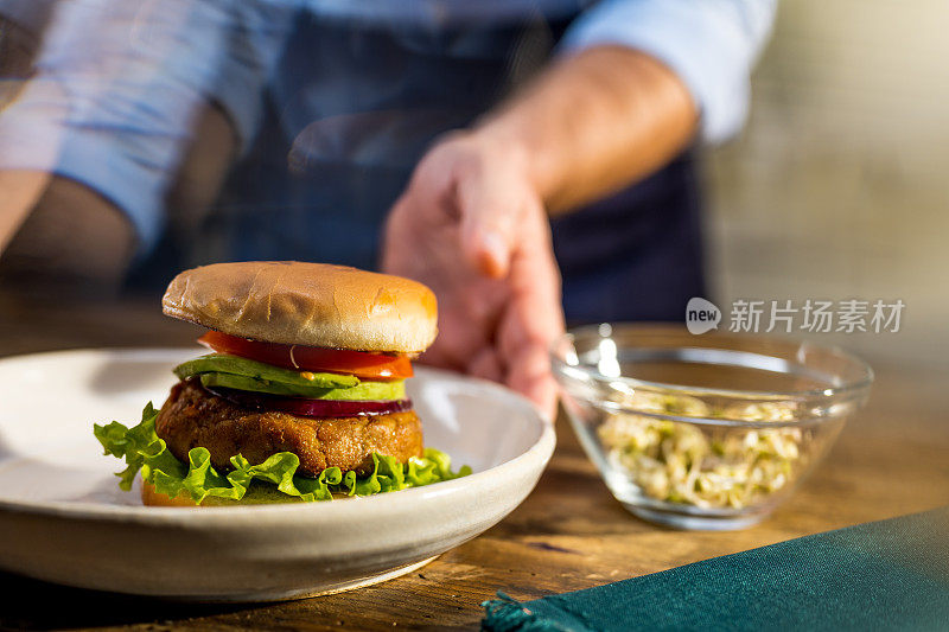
Find the depth of the toasted bun near (x=306, y=304).
Answer: 44.8 centimeters
Say how much deeper the surface at (x=528, y=244) sits than the red onion ring near (x=309, y=403).
Answer: 20.2 centimeters
i need the depth for the tomato slice near (x=312, y=356)
Answer: 46.6 centimeters
what depth is the burger patty at
Answer: 45.8 centimeters
Distance from the glass bowl near (x=704, y=416) to the burger patty near (x=281, y=433)?
Answer: 16.7 centimeters
